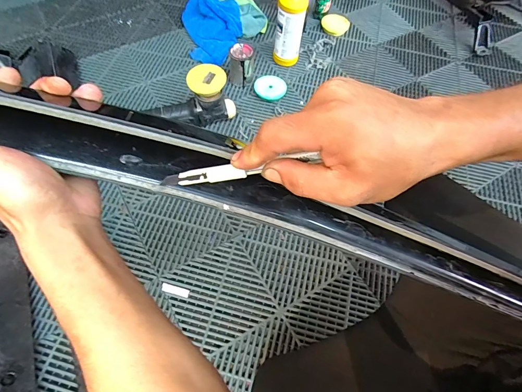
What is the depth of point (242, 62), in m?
0.939
